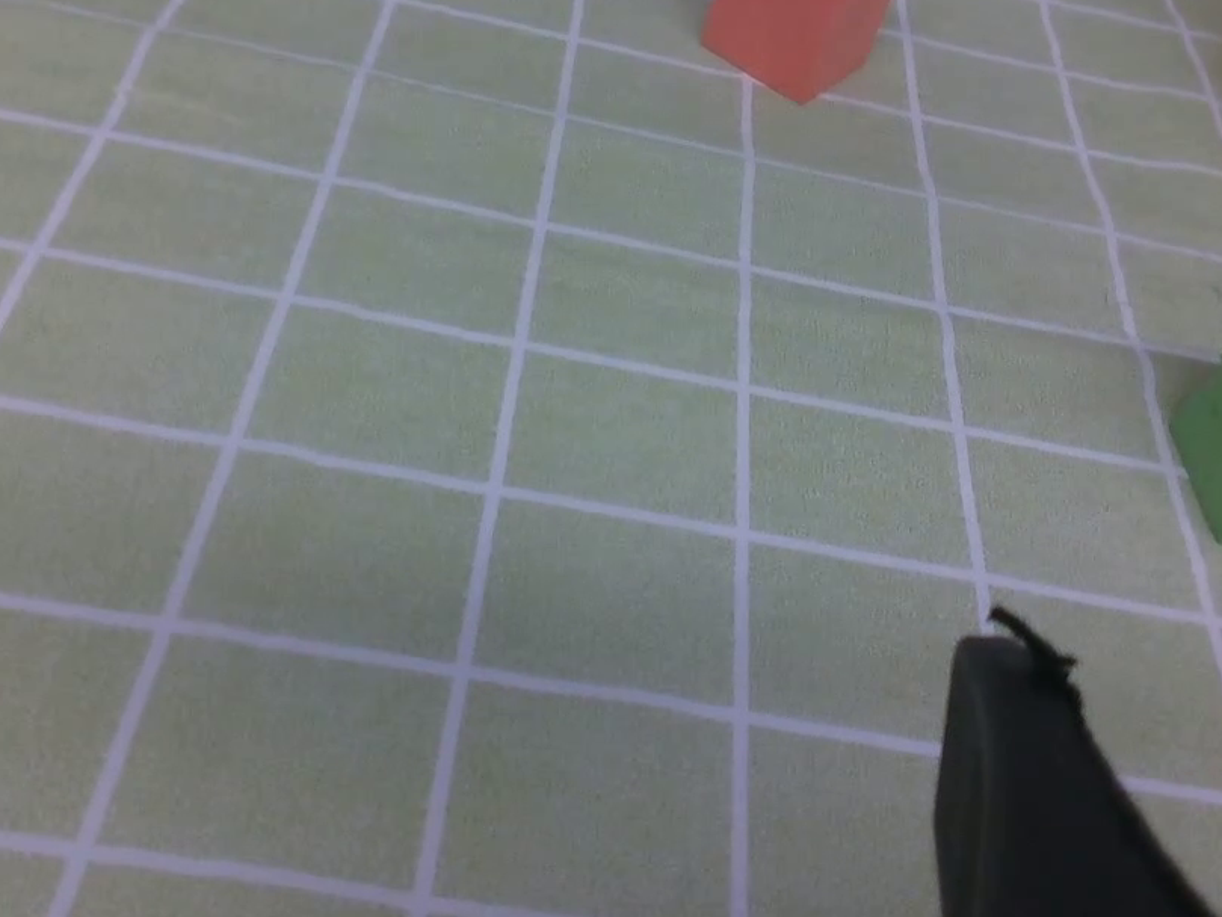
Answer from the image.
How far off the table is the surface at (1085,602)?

approx. 0.0 cm

